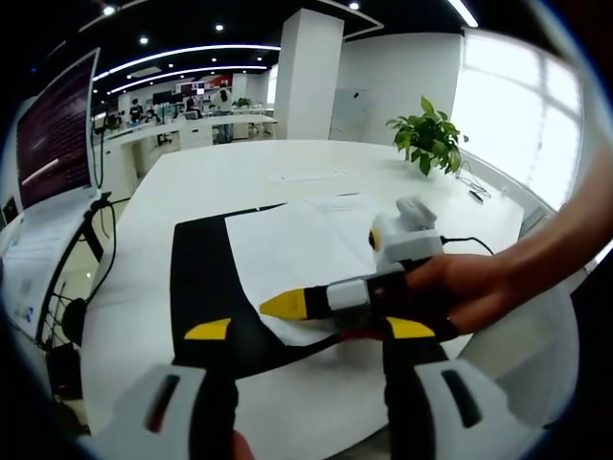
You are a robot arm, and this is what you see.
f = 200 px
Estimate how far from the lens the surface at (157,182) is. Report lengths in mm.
521 mm.
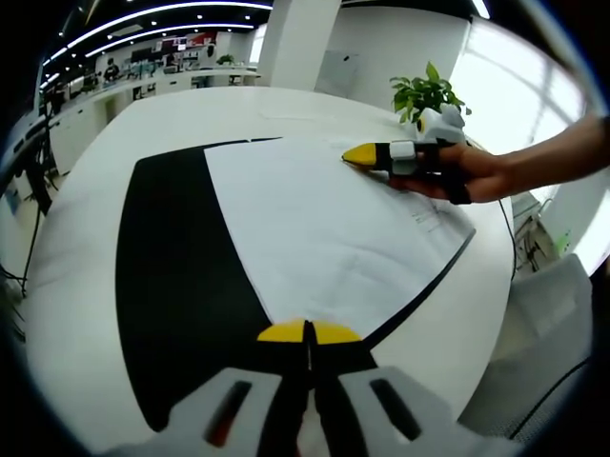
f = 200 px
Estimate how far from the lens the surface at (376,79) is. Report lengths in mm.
2154 mm.
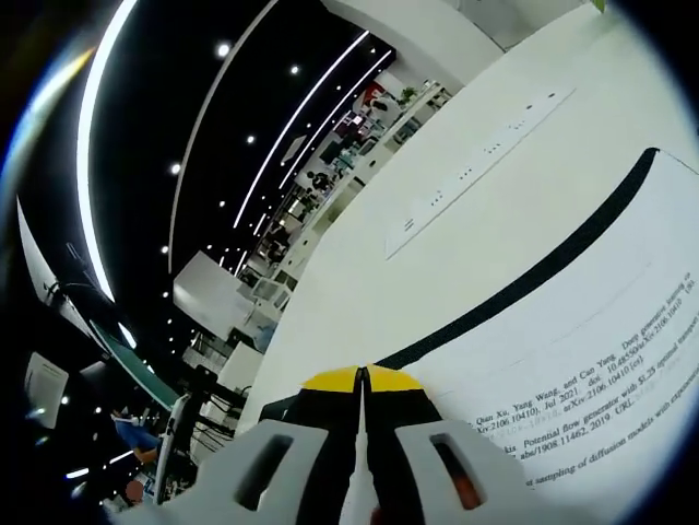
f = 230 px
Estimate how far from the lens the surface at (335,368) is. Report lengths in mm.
201 mm.
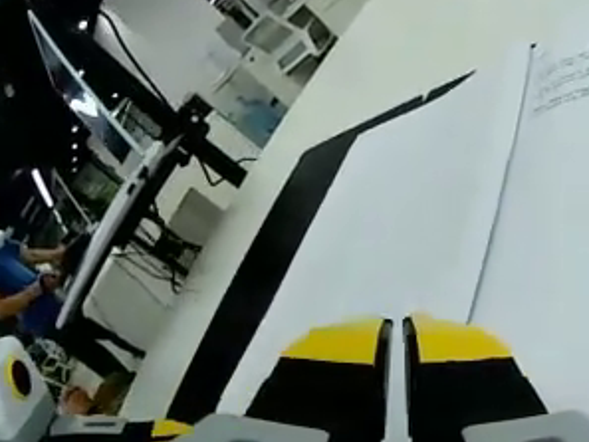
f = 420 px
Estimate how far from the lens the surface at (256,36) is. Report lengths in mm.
3156 mm.
